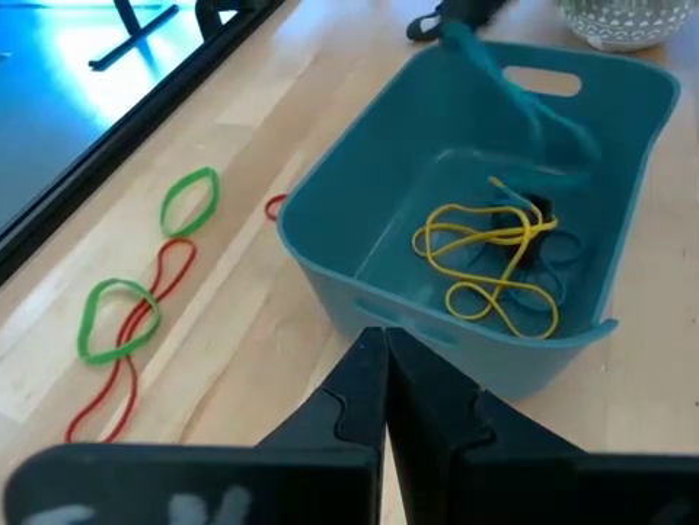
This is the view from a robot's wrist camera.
1. Quick sanity check: point 309,365 more than 60 centimetres out from the camera? Answer yes or no.
No
2. I want the one farther from the camera, point 159,40 or point 6,203.
Point 159,40
3. Say the depth of point 16,356.
27.6 centimetres
